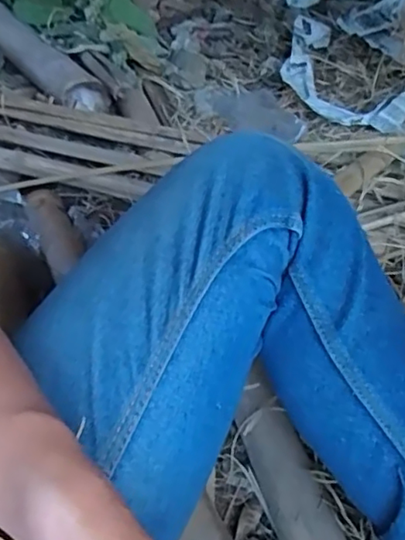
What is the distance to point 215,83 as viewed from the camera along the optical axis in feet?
3.612

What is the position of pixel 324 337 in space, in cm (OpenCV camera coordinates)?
(8.6, 4.8, 39.0)

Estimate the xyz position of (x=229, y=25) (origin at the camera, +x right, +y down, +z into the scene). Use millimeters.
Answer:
(70, -538, 1299)

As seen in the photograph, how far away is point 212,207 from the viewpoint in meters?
0.401

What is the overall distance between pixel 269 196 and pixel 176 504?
212 mm

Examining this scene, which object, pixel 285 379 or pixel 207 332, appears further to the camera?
pixel 285 379

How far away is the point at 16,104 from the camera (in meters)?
0.948

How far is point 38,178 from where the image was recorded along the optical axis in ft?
2.739

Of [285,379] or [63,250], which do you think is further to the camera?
[63,250]

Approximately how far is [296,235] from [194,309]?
92mm

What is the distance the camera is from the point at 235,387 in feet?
1.298

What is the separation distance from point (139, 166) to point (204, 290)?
1.636ft

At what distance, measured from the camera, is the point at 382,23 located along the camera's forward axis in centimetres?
113.1

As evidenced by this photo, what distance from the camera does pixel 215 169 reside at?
41.7 centimetres

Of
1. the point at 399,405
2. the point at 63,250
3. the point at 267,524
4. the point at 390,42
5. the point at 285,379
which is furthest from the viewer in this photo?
the point at 390,42

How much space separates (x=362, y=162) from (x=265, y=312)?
1.598 ft

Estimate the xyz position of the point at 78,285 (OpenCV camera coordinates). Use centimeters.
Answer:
(-7.9, 1.2, 41.1)

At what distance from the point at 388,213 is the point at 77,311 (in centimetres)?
43.5

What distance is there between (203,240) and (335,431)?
15.9 cm

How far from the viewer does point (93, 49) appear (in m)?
1.057

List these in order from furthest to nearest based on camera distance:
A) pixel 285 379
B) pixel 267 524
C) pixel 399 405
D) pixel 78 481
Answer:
pixel 267 524, pixel 285 379, pixel 399 405, pixel 78 481

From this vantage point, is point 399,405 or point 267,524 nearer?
point 399,405

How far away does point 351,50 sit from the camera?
1146 millimetres
